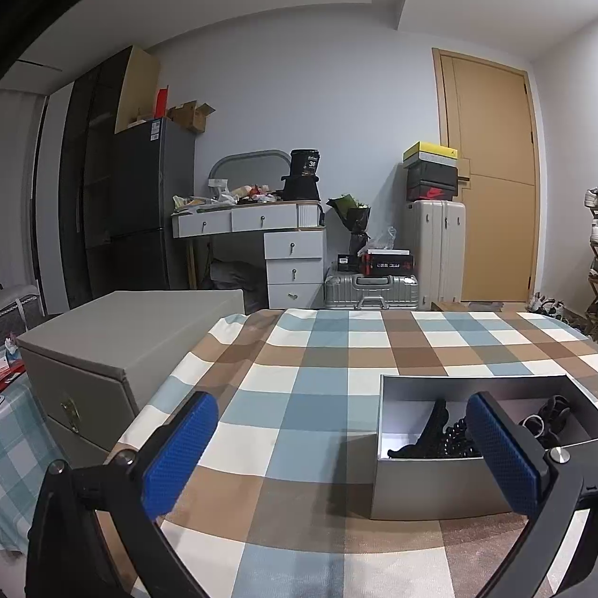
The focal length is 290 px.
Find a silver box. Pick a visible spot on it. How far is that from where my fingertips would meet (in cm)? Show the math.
Where the fingertips would meet: pixel (341, 388), depth ≈ 13.1 cm
Silver box: pixel (347, 291), depth ≈ 143.8 cm
Forward = object depth − fingertip depth = 143.8 − 13.1 = 130.7 cm
Right of the fingertips ≈ 2.8 cm
Down from the fingertips ≈ -14.0 cm
Distance = √(forward² + right² + down²) = √(130.7² + 2.8² + (-14.0)²) = 131.5 cm
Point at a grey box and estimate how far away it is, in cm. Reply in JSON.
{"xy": [411, 490], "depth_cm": 14.7}
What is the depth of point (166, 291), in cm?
58.9
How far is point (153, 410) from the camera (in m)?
0.26
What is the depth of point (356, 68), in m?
1.62
